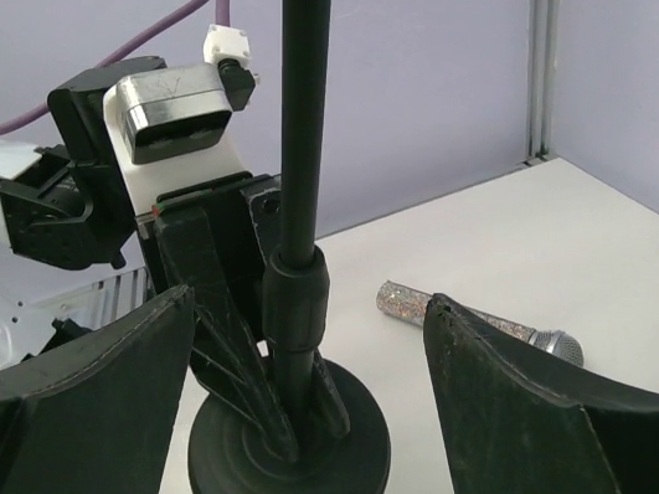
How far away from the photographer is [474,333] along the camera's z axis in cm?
10.7

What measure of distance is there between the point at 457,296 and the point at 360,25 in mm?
407

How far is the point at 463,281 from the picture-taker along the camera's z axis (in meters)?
0.633

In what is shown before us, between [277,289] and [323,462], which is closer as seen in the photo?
[277,289]

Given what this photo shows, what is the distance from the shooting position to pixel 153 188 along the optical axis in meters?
0.225

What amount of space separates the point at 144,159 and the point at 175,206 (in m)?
0.025

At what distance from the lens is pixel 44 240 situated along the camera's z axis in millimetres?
317

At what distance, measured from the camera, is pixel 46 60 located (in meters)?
0.609

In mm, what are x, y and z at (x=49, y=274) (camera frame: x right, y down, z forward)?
(-453, 45, 766)

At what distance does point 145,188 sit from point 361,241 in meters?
0.538

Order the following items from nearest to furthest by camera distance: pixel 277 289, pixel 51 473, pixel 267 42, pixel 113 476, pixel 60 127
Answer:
pixel 51 473, pixel 113 476, pixel 277 289, pixel 60 127, pixel 267 42

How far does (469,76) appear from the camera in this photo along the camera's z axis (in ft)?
2.577

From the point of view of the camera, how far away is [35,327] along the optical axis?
457 millimetres

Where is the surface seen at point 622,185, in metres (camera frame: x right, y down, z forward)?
(0.434, -0.091, 0.726)

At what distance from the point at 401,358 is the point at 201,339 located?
35.5cm

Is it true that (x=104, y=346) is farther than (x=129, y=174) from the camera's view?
No

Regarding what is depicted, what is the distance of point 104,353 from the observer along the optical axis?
91mm

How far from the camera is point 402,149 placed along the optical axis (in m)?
0.827

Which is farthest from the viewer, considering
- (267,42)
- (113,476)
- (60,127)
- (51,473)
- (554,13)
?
(554,13)

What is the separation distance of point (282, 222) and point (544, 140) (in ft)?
2.716

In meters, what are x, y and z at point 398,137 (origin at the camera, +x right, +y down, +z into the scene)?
(0.115, -0.183, 0.811)

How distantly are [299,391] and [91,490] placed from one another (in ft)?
0.447

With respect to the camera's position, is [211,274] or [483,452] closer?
[483,452]
